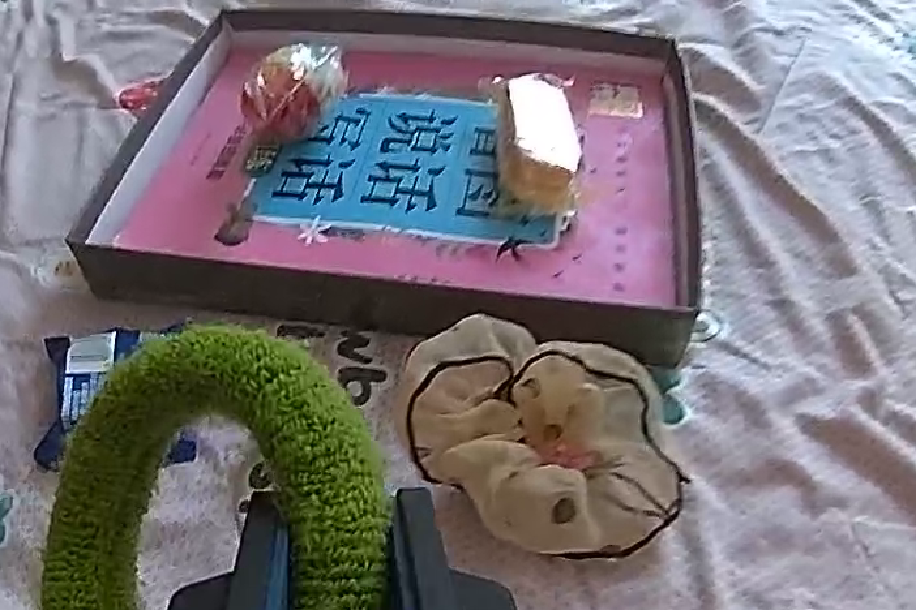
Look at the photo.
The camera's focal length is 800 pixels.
Q: Suppose someone at the camera is told the cream scrunchie at <543, 429> is leftward of the red wrapped treat at <291, 86>. Were they told the truth?
1. no
2. yes
A: 1
Q: Of the two upright gridlines in a rule-of-thirds overlay, which one, left or right, is closer to the red wrapped treat at <291, 86>?
1. left
2. right
A: 1
Q: If the cream scrunchie at <543, 429> is ranked as less distant from the camera than the red wrapped treat at <291, 86>, is that ranking correct or wrong?
1. wrong
2. correct
A: 2
